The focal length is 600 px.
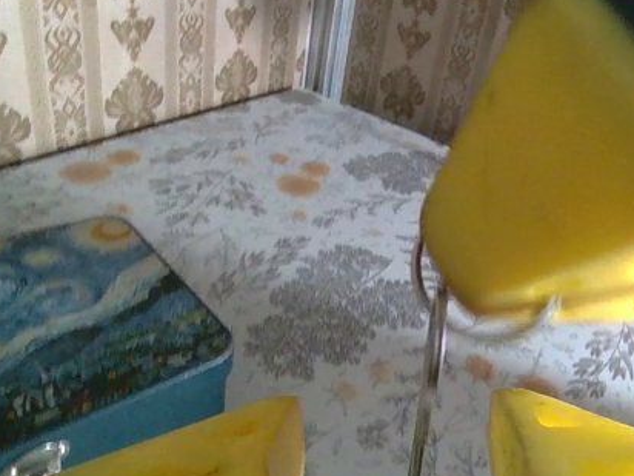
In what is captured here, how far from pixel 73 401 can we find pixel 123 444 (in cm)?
3.0

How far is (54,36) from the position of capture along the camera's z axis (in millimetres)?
521

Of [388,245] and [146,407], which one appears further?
[388,245]

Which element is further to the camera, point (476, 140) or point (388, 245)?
point (388, 245)

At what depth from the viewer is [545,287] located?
6.5cm

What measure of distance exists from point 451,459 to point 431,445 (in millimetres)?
13

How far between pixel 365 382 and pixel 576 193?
318 millimetres

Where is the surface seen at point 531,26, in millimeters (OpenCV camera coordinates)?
(23, -23, 62)

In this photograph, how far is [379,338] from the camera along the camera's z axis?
398 millimetres

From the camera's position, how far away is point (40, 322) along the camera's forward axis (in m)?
0.271

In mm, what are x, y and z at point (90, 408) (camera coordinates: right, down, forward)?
(-83, 63, 236)

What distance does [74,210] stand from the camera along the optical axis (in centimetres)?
48.2

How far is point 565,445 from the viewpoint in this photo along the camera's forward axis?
71mm

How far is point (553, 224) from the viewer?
62 millimetres

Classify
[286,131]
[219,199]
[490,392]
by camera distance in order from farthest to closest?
1. [286,131]
2. [219,199]
3. [490,392]

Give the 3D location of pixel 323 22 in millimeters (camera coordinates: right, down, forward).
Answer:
(10, -280, 767)

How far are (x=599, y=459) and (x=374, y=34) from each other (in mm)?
751

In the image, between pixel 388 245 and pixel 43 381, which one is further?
pixel 388 245

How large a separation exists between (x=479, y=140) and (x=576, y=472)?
4.0 centimetres

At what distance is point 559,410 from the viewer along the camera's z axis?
3.17 inches

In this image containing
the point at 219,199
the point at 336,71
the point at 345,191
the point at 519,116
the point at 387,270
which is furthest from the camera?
the point at 336,71

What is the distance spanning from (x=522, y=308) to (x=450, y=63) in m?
0.689

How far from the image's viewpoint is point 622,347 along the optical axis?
41.6 cm
